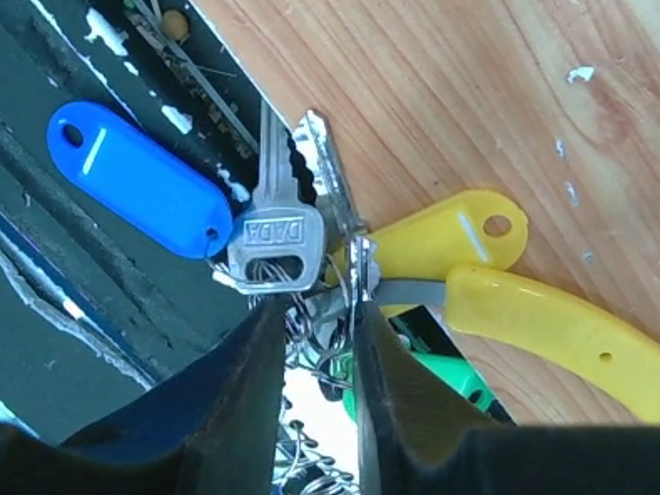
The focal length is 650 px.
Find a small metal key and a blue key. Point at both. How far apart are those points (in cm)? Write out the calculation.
Small metal key: pixel (278, 226), depth ≈ 14.8 cm
Blue key: pixel (107, 159), depth ≈ 14.9 cm
Gap across the image ≈ 4.2 cm
Depth gap = 14.9 − 14.8 = 0.1 cm
Distance = √(gap across the image² + depth gap²) = √(4.2² + 0.1²) = 4.2 cm
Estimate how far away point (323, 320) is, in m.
0.157
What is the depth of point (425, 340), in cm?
17.0
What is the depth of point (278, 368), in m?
0.118
